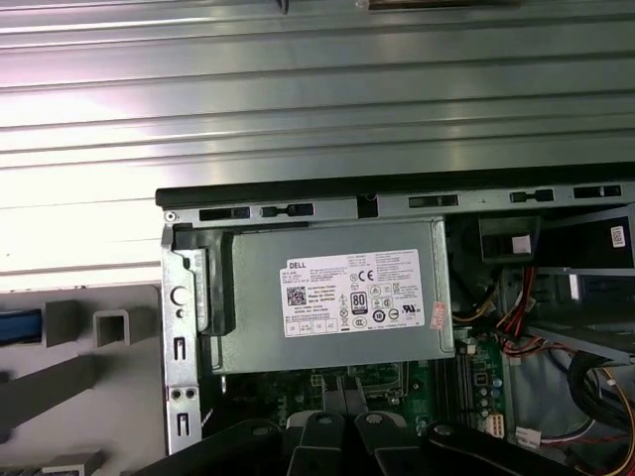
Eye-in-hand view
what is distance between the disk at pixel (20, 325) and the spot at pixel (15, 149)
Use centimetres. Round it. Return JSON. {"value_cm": 18}
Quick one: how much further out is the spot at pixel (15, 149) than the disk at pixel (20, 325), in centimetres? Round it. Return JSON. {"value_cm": 7}
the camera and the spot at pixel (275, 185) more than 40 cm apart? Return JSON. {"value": false}
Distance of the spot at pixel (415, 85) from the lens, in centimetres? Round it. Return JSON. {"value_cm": 39}
